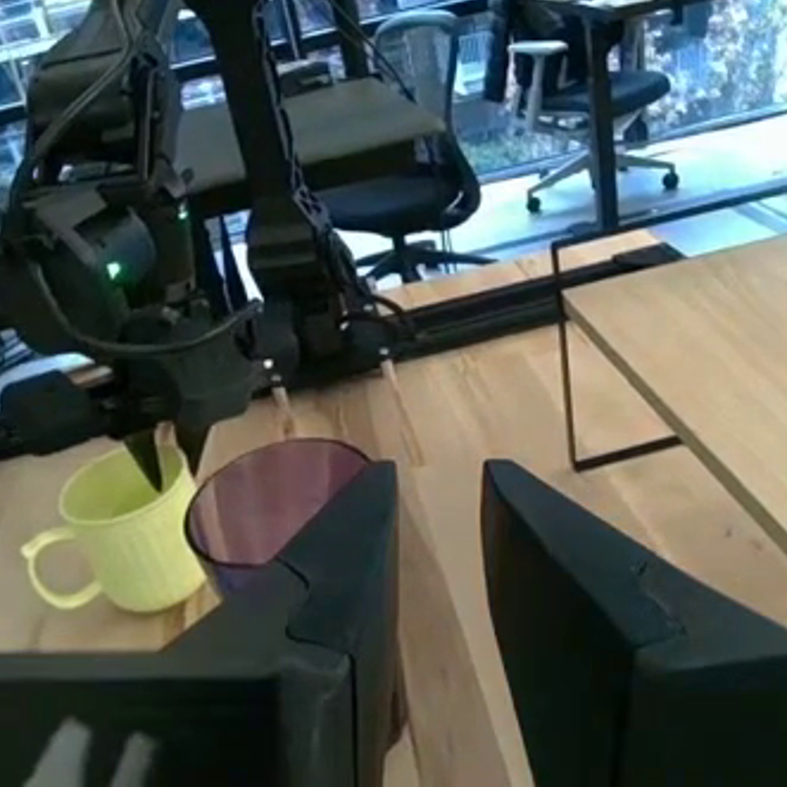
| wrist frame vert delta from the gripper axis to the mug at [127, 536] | Down by 21.4 centimeters |
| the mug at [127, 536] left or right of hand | Left |
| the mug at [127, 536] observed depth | 47.7 centimeters |
